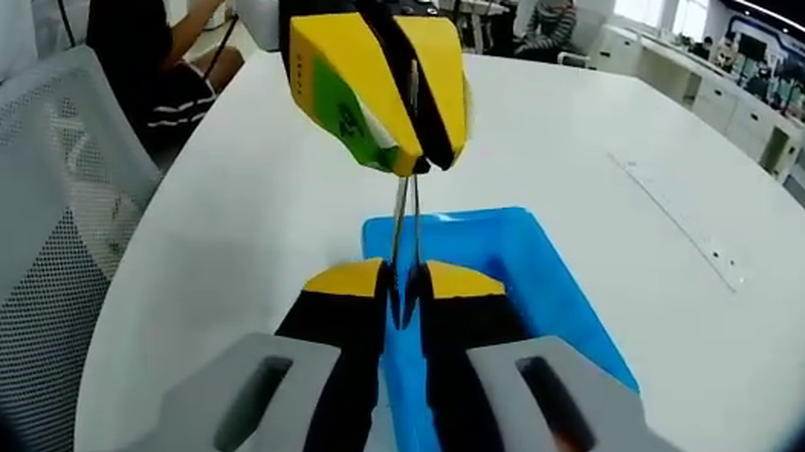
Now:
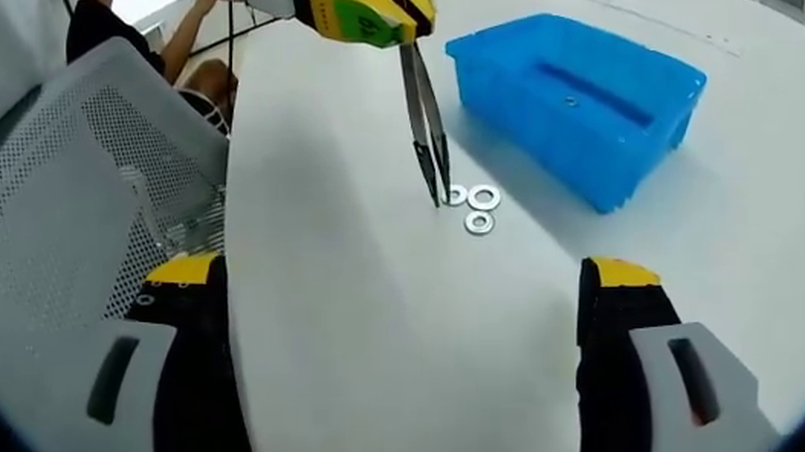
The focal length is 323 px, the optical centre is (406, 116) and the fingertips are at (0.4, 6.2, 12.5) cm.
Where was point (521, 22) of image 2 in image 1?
[489, 217]
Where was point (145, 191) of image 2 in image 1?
[69, 212]
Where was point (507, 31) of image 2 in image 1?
[464, 225]
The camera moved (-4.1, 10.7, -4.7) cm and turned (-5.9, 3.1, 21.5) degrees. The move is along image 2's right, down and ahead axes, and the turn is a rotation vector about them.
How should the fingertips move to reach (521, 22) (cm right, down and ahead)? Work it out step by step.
Same point in image 1: (489, 217)
Lens distortion: too large to triangulate
Estimated depth ≈ 26.5 cm
Right of the camera ≈ 10.2 cm
Down from the camera ≈ -8.4 cm
Offset = (right, down, depth) - fingertips = (10.2, -8.4, 26.5) - (0.4, 6.2, 12.5) = (9.8, -14.6, 14.0) cm
Is that point where the fingertips would close? no
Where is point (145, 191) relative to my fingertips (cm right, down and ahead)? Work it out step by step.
Same point in image 1: (69, 212)
Lens distortion: too large to triangulate
Estimated depth ≈ 19.5 cm
Right of the camera ≈ -21.3 cm
Down from the camera ≈ 6.1 cm
Offset = (right, down, depth) - fingertips = (-21.3, 6.1, 19.5) - (0.4, 6.2, 12.5) = (-21.7, -0.1, 7.0) cm
Is that point where the fingertips would close? no
